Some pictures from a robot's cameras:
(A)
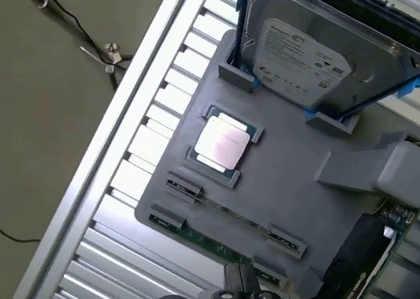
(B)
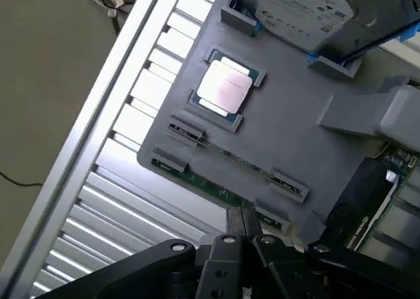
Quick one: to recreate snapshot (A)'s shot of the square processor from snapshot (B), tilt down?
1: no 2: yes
1
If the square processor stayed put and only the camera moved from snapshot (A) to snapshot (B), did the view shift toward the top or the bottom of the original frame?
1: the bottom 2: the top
1
